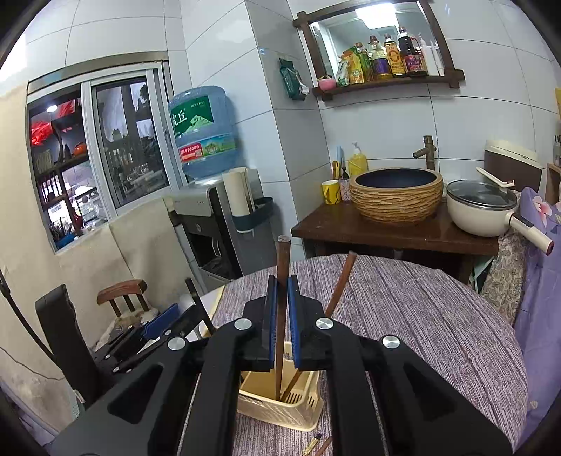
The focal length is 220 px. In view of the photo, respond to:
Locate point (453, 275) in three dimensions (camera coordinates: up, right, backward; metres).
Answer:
(-0.168, 0.595, -0.553)

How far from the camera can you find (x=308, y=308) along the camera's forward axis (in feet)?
0.304

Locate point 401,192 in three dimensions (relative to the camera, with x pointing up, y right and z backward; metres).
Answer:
(0.103, 0.366, -0.576)

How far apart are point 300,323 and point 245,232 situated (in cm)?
75.8

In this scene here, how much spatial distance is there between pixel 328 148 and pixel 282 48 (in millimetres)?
578

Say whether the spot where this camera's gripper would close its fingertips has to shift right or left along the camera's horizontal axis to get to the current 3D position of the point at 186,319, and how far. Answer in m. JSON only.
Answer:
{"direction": "left", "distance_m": 0.088}

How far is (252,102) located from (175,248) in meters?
0.752

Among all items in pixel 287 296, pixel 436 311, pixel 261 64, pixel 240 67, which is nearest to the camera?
pixel 287 296

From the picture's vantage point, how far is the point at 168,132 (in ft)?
2.938

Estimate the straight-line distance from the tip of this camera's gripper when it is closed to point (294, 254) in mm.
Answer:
883

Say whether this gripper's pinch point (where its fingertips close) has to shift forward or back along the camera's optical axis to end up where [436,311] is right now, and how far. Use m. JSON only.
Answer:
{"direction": "forward", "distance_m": 0.187}

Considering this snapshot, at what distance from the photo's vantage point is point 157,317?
0.612 feet

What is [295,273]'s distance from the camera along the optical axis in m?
0.566

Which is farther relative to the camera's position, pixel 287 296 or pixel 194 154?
pixel 194 154

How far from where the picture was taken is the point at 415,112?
733mm

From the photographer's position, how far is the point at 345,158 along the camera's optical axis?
104.9 centimetres

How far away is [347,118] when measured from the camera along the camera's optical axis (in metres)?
0.948

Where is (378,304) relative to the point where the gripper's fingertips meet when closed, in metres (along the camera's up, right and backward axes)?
(-0.124, 0.198, -0.262)

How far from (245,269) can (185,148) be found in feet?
1.849

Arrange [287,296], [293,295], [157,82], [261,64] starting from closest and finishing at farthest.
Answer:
1. [293,295]
2. [287,296]
3. [261,64]
4. [157,82]

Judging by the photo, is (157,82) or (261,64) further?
(157,82)

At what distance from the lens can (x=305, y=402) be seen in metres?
0.144

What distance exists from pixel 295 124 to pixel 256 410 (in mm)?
939

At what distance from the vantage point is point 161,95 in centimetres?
81.4

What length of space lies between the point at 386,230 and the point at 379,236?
4.2 cm

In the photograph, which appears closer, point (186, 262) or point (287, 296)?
point (287, 296)

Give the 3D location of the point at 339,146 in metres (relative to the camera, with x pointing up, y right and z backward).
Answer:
(0.417, 0.305, -1.040)
